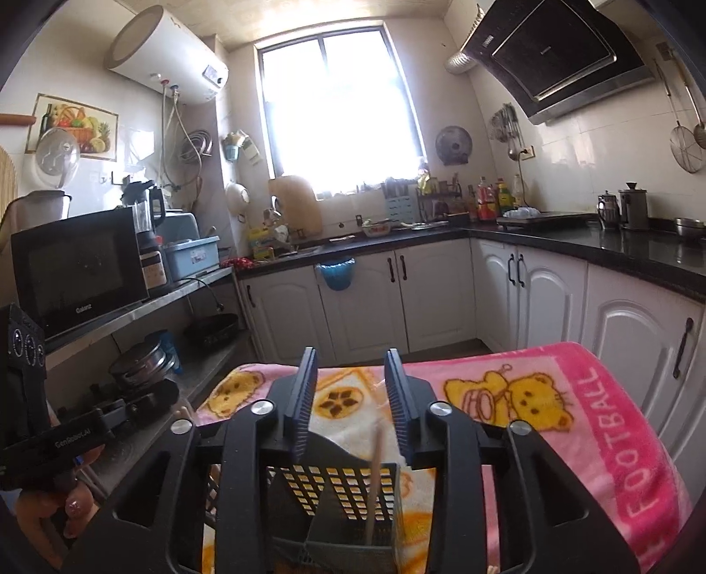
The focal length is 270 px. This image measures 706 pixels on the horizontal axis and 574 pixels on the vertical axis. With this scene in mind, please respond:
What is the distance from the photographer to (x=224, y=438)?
6.2 cm

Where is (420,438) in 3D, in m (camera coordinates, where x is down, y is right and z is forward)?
(0.043, 0.020, 0.069)

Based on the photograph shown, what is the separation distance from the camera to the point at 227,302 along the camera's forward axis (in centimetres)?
140.2

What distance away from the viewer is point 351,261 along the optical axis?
49.06 inches

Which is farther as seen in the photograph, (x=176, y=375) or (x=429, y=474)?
(x=176, y=375)

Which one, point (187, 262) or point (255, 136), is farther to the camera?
point (255, 136)

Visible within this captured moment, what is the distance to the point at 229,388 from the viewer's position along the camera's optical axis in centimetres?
54.3

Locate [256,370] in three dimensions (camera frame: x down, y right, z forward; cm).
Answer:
(18.7, -22.1, 58.8)

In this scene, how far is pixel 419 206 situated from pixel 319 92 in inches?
48.29

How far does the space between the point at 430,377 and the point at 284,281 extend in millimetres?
1049

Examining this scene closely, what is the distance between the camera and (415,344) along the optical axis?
57.76 inches

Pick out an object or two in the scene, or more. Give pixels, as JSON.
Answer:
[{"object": "blanket", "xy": [573, 411]}, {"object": "microwave", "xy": [75, 270]}, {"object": "black counter", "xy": [617, 247]}]

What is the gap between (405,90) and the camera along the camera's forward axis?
1658 mm

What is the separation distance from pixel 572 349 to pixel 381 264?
102.0cm

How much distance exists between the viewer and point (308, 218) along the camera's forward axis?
181.4 centimetres

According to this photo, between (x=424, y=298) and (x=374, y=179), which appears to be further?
(x=374, y=179)

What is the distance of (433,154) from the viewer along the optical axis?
1.69 metres

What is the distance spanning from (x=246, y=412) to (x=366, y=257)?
1.28 m
